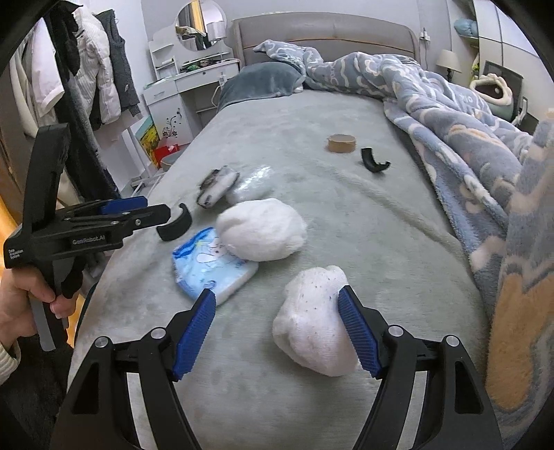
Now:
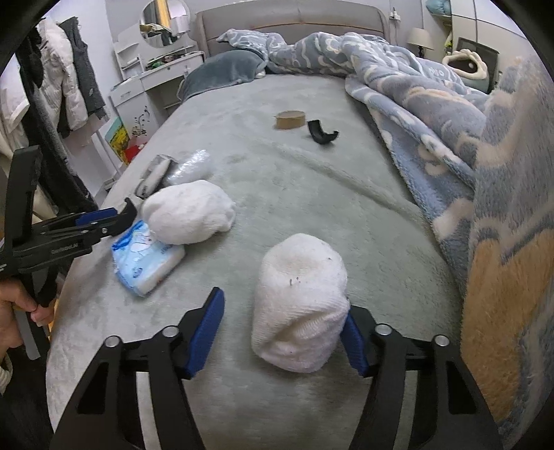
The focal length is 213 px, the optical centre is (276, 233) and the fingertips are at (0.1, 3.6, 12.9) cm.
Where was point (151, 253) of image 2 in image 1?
[221, 266]
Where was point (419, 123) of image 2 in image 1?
[461, 161]
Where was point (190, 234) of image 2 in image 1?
[272, 252]
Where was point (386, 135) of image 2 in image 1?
[430, 169]
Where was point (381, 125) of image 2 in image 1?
[425, 158]
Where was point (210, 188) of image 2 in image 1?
[289, 209]
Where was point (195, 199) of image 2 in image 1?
[279, 219]
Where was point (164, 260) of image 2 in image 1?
[239, 275]
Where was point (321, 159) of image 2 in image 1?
[378, 189]
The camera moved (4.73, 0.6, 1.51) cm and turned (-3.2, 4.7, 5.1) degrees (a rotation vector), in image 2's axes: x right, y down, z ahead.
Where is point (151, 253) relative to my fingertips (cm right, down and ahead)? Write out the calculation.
In image 1: (221, 266)
Lens distortion: too large to triangulate
Depth by eye: about 15.3 cm
Right of the camera: about -10.3 cm
Down from the camera: about 1.7 cm
From the fingertips = (right, down, depth) - fingertips = (-10.3, 1.7, 15.3) - (0.1, 3.6, 12.9) = (-10.4, -1.9, 2.4) cm
Would the fingertips close on that exact spot? no
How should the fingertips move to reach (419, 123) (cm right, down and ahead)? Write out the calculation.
In image 1: (461, 161)
Lens distortion: significant, but it mostly cancels in the depth
Without the rotation = (461, 161) rotated by (3.2, -4.7, -5.1) degrees = (429, 138)
Disparity in y = 138 - 123 = 15 px
Pixels from centre = 138 - 233 = -95 px
Depth = (focal length * move down - pixels from centre * move ahead) / disparity = (213 * 0.6 - (-95) * 1.51) / 15 = (127.8 - (-143.45)) / 15 = 271.25 / 15 = 18.1 cm
Right of the camera: about 16.5 cm
Down from the camera: about -12.8 cm
From the fingertips = (right, down, depth) - fingertips = (16.5, -12.8, 18.1) - (0.1, 3.6, 12.9) = (16.4, -16.4, 5.2) cm
Would the fingertips close on that exact spot? no
